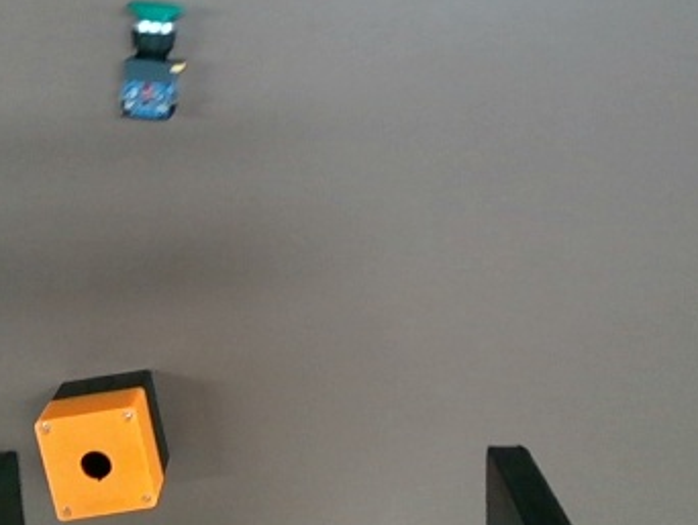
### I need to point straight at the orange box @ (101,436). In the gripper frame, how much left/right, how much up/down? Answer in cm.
12.9 cm to the left / 16.6 cm down

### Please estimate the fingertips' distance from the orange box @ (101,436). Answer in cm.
42.6 cm

